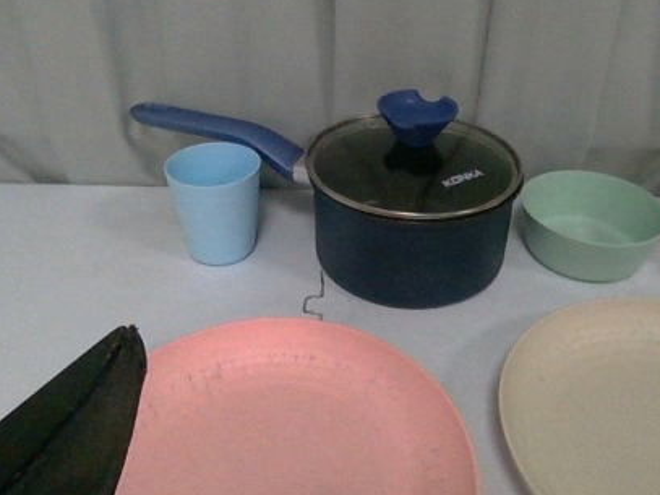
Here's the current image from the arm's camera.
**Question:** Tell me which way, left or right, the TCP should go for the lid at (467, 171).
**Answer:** Right.

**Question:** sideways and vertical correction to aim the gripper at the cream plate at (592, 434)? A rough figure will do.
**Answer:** Right: 15 cm, down: 25 cm.

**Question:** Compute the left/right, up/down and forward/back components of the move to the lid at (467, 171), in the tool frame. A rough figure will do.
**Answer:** Right: 9 cm, down: 16 cm, forward: 36 cm.

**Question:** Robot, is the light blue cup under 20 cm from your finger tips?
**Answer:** No.

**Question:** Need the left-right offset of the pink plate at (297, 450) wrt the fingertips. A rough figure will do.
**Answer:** Left: 3 cm.

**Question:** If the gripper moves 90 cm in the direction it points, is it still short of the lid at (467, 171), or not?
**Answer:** No.

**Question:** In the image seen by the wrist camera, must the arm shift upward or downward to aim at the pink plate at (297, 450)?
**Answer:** Down.

